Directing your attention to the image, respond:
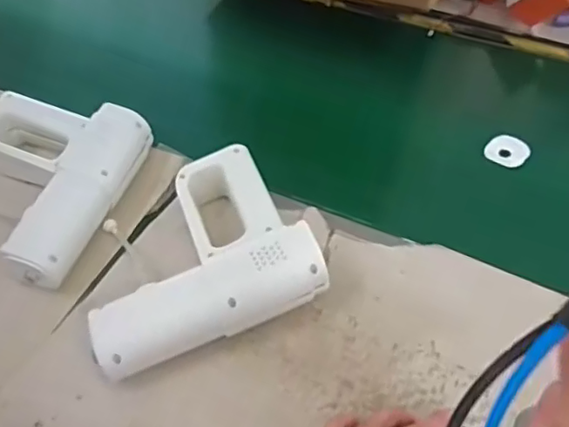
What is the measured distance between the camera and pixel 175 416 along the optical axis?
19.17 inches

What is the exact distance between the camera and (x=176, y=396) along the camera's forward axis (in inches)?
19.65

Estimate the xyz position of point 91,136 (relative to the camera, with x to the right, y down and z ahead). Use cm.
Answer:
(-21.3, -8.5, 64.3)

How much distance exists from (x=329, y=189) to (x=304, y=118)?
4.63 inches

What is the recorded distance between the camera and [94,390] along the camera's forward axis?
0.512m

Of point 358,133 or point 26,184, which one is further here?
point 358,133

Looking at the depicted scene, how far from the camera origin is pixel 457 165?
3.131ft

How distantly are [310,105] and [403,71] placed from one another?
0.157 meters

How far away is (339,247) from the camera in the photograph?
59.8cm

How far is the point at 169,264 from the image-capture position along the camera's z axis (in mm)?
594

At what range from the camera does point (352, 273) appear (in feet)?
1.909

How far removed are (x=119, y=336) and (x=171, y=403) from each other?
72mm

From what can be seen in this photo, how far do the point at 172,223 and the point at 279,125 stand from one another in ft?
1.018

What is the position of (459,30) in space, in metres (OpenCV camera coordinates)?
(0.256, -0.267, 0.882)

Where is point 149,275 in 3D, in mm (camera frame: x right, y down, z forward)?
(-135, 62, 588)

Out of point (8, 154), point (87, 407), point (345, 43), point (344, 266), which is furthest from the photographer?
point (345, 43)

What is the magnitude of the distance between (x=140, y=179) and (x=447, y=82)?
52.0cm

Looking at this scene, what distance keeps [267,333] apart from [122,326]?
131 mm

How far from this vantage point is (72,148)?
640 mm

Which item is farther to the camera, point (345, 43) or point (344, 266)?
point (345, 43)

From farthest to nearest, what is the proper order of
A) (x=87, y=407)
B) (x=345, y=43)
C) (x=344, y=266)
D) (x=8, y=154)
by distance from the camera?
(x=345, y=43) > (x=8, y=154) > (x=344, y=266) > (x=87, y=407)

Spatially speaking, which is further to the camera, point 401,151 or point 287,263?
point 401,151

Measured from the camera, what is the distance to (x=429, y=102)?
3.047ft
